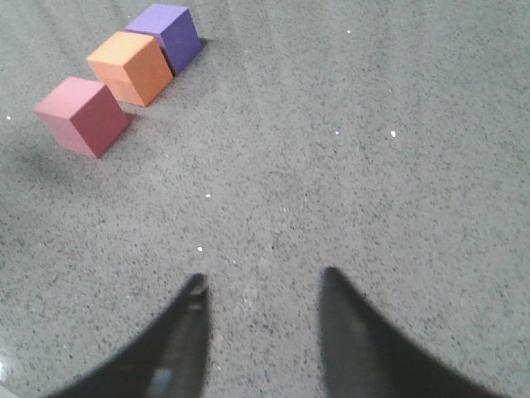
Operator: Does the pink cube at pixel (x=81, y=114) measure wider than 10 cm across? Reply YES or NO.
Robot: NO
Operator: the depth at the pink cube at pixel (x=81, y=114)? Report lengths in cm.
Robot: 42 cm
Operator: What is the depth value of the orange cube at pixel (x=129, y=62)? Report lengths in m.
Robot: 0.46 m
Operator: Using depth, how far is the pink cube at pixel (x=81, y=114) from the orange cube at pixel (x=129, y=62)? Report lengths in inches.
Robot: 3 in
